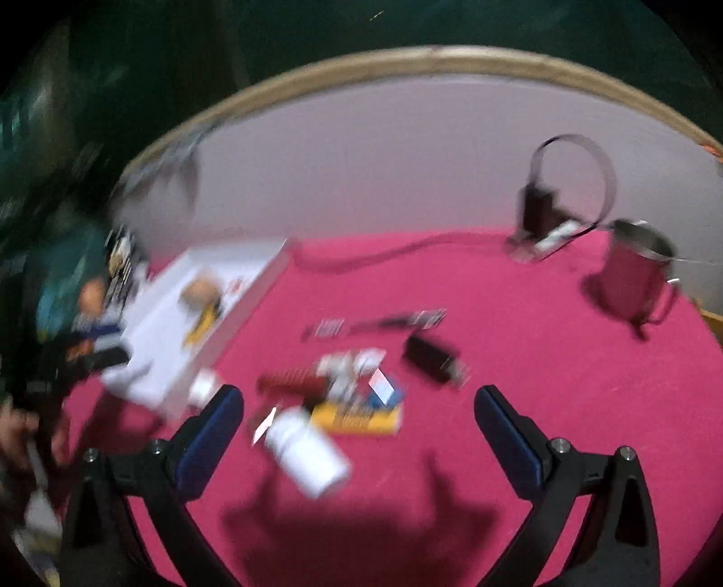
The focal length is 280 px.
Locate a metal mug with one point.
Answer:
[633,276]

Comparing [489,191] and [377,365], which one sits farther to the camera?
[489,191]

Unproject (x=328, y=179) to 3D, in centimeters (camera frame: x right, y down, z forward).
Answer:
(-4.9, -19.8, 40.9)

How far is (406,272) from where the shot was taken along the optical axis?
1.176 ft

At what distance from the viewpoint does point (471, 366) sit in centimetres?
22.3

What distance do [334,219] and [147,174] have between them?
0.445 m

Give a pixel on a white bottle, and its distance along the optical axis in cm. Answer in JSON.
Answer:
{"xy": [307, 454], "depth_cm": 15.4}

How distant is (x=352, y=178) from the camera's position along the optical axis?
402 mm

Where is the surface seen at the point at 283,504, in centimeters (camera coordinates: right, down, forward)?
(-5.4, 14.2, 15.6)

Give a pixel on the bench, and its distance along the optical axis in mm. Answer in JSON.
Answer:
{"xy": [520, 343], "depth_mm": 228}

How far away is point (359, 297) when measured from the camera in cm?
33.4

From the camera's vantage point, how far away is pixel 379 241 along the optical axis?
441 millimetres

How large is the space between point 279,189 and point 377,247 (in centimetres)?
19.6

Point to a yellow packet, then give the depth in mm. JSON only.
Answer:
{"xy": [357, 418], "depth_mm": 193}

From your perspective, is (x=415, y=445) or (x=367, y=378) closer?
(x=415, y=445)

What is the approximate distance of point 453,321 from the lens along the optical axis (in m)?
0.271

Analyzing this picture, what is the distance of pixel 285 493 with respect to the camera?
0.533ft

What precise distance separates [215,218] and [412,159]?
387 millimetres

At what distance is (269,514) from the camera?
149mm

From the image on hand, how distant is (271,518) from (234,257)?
420 mm

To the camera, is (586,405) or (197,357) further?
(197,357)

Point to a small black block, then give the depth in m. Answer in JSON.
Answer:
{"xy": [429, 357], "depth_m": 0.208}
